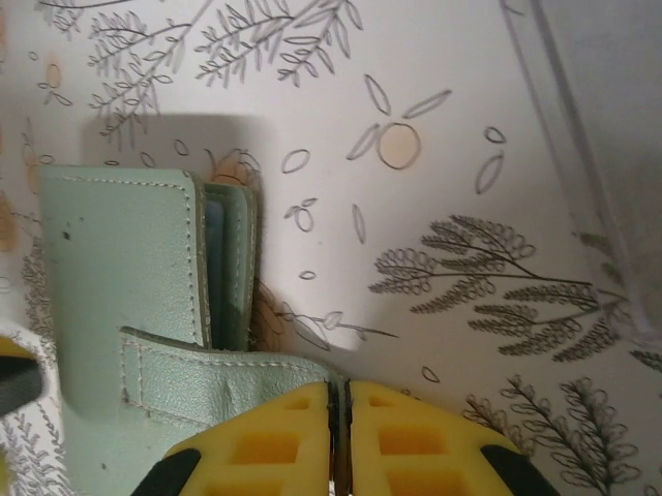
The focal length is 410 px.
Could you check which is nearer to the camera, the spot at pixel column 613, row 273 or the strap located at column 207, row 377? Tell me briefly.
The spot at pixel column 613, row 273 is closer to the camera.
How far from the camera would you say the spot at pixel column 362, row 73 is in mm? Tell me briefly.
The depth is 84mm.
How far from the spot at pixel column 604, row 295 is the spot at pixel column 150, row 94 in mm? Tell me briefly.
I get 123mm.
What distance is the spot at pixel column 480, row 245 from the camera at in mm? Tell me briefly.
Estimated at 77mm.
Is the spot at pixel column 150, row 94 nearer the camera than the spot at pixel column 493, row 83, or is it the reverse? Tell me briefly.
The spot at pixel column 493, row 83 is nearer the lens.
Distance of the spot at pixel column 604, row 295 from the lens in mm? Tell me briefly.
Around 68mm.
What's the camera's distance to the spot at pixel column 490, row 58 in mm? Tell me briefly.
That's 71mm.
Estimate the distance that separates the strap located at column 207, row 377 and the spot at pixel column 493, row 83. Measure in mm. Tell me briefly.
Close to 88mm.
